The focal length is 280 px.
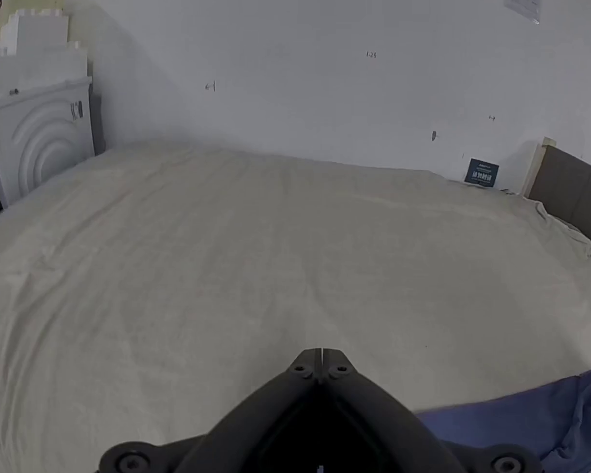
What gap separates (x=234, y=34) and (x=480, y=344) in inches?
49.62

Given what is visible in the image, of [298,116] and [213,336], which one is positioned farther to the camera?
[298,116]

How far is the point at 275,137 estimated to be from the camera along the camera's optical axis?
1.12 m

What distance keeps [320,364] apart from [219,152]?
106.1 cm

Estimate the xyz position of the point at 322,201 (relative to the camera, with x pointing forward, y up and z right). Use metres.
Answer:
(0.720, 0.093, 0.071)

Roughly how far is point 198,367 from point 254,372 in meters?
0.07

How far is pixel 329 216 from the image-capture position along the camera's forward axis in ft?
2.14

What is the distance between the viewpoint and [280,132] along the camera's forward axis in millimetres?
1108

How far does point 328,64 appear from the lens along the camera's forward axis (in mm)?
943

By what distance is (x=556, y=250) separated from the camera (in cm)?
59.4

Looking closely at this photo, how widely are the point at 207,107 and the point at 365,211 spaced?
84.1 cm

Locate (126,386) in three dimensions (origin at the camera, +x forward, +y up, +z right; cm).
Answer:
(26.2, -17.9, -20.8)

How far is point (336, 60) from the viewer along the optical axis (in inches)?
36.58

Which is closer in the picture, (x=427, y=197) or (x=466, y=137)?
(x=427, y=197)

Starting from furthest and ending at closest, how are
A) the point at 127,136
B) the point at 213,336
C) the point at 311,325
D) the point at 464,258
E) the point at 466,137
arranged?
the point at 127,136 → the point at 466,137 → the point at 464,258 → the point at 311,325 → the point at 213,336

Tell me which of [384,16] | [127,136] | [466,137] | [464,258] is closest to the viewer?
[464,258]

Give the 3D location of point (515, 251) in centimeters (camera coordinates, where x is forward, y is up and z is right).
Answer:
(58.0, -4.5, 58.9)

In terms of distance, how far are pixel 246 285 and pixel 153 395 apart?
0.22 m

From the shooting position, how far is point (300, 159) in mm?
1046

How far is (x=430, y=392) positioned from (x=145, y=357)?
1.217 ft

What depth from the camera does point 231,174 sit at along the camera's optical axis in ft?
2.74

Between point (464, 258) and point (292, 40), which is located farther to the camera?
point (292, 40)

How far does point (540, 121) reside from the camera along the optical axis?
0.90 m
